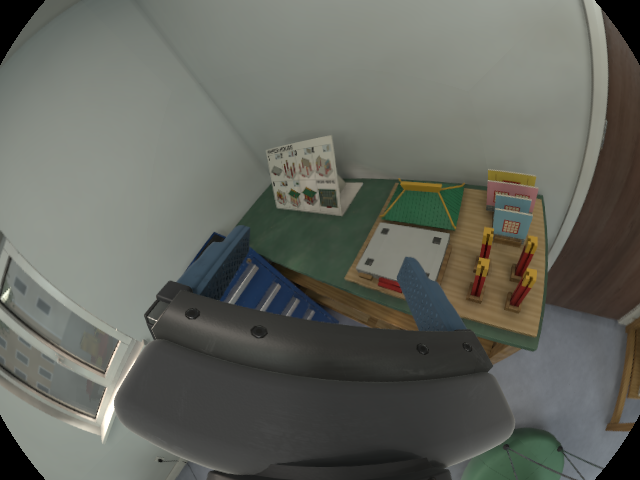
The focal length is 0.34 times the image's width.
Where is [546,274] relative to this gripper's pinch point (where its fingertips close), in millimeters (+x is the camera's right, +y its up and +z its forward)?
(554, -75, 178)

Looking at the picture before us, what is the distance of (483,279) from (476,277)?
0.051 feet

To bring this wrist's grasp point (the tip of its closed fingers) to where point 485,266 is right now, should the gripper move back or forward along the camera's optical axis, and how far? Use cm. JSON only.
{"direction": "forward", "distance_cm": 16.2}

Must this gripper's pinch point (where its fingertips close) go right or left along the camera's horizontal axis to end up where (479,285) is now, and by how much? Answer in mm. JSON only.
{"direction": "right", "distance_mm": 318}

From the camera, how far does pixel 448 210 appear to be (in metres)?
0.543

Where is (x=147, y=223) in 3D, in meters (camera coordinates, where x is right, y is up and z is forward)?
(-0.872, 0.083, 0.871)

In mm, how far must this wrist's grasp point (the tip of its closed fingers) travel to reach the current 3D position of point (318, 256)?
607

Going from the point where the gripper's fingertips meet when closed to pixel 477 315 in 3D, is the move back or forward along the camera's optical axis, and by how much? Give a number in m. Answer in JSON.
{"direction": "forward", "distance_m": 0.229}

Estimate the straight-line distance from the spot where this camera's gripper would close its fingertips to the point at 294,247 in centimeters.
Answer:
70.6

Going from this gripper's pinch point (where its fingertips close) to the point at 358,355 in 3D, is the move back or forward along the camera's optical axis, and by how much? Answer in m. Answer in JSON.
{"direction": "back", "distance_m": 0.098}

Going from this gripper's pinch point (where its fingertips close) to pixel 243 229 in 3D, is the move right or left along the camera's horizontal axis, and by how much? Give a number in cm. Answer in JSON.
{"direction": "left", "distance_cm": 5.6}

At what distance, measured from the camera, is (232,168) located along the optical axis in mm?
1173

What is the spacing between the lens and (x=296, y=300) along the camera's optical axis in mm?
1043

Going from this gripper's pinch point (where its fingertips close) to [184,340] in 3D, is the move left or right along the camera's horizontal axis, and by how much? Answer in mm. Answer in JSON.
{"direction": "left", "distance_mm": 41}

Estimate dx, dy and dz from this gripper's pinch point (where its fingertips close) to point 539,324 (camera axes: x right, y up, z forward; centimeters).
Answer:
(48.3, -17.8, 13.4)

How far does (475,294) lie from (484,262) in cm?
12.9

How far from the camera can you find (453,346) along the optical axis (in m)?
0.060

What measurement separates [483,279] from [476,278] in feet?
0.050

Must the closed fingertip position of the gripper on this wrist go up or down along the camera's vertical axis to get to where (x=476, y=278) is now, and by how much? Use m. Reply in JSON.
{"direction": "down", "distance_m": 0.065}

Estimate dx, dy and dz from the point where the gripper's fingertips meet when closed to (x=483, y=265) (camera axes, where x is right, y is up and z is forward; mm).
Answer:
(289, -36, 166)
